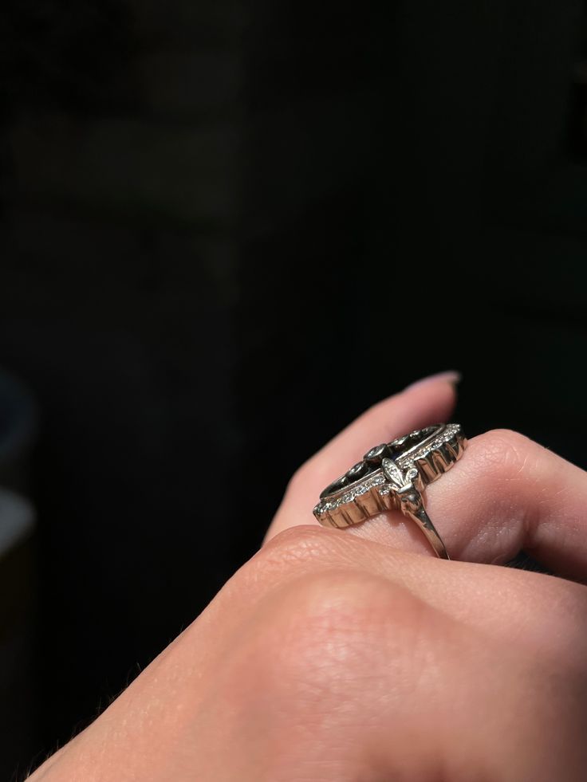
Question: What's the extra depth of the spot at (475,520) beyond the spot at (545,599)?
Answer: 2.8 centimeters

Question: the depth at the ring seen at (395,481)?
Answer: 15.0 centimeters

Question: Depth of the spot at (305,552) from the viewer?
Answer: 13.4 centimeters

Question: Would you say the spot at (388,670) sits under 16 centimeters away from the camera?
Answer: yes

